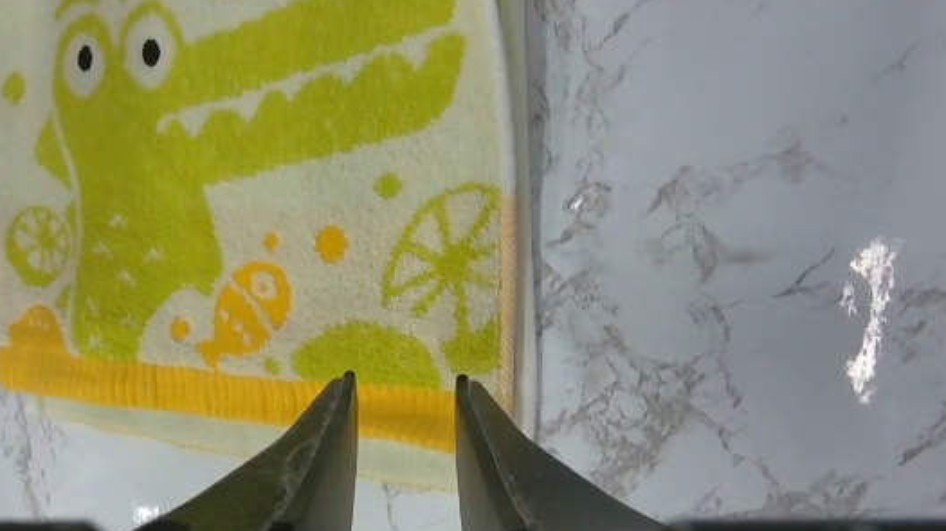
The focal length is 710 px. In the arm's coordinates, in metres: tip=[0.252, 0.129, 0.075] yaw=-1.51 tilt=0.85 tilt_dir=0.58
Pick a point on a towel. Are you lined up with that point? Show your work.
Towel: pixel (233, 71)
Spot straight below the gripper: (508, 341)
Error right in the image ~ -0.100 m
Error up in the image ~ 0.082 m
Image right, in the arm's axes = (cos(yaw), sin(yaw)) = (cos(-1.51), sin(-1.51)) = (0.061, -0.998)
Image up, in the arm's axes = (-sin(yaw), cos(yaw)) = (0.998, 0.061)
Move = error right * image right + error up * image up = -0.100 * (0.061, -0.998) + 0.082 * (0.998, 0.061) = (0.076, 0.105) m
New position = tip + move = (0.252, 0.129) + (0.076, 0.105) = (0.328, 0.234) m
Length of the move = sqrt(0.076**2 + 0.105**2) = 0.130 m
Lined up (within 0.02 m)? 0.130 >= 0.02, so no
